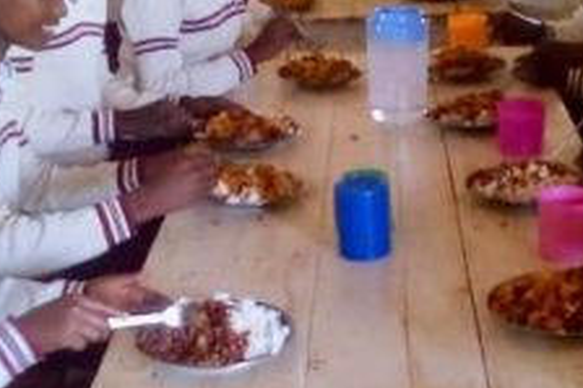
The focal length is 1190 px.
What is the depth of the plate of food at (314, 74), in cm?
290.0
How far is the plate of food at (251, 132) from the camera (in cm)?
245.7
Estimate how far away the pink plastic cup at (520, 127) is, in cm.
236.1
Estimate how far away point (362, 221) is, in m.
1.864
